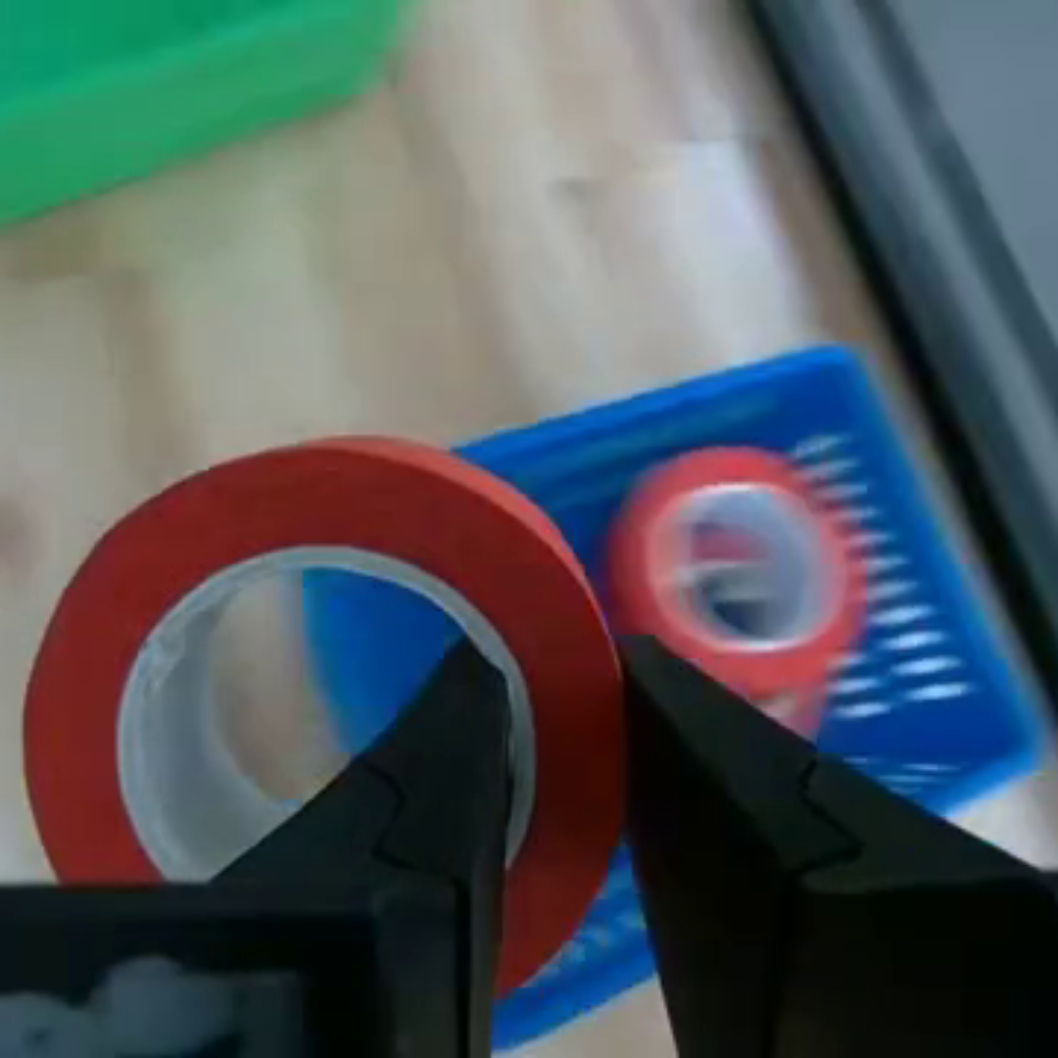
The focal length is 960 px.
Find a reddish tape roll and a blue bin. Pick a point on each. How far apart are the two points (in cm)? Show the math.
Reddish tape roll: at (671, 539), depth ≈ 22.1 cm
Blue bin: at (933, 724), depth ≈ 24.2 cm
Offset across the image ≈ 8.5 cm
Depth offset = 24.2 - 22.1 = 2.1 cm
Straight-line distance = √(offset across the image² + depth offset²) = √(8.5² + 2.1²) = 8.8 cm
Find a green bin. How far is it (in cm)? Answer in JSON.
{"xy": [42, 98], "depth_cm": 21.3}
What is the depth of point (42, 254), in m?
0.26
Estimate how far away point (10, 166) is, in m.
0.23
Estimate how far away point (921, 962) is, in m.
0.05
